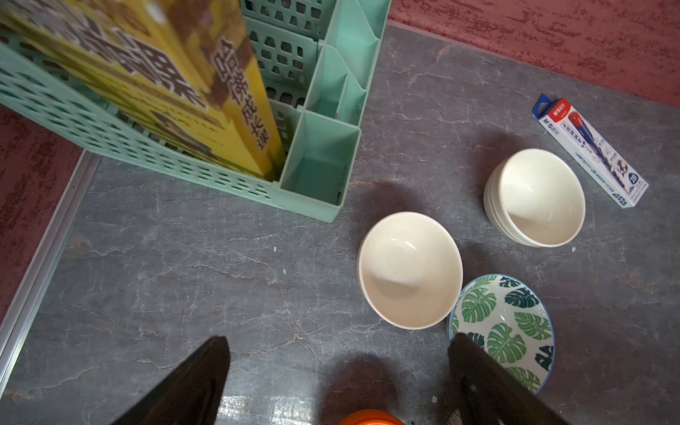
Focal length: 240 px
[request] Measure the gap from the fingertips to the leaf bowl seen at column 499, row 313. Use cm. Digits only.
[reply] 30.4
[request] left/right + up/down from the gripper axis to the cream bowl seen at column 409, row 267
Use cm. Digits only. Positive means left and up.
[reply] -9.2, -11.0
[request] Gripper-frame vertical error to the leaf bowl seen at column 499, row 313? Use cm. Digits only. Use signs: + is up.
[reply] -16.0
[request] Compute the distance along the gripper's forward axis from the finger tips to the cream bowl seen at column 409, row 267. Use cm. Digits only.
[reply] 17.9
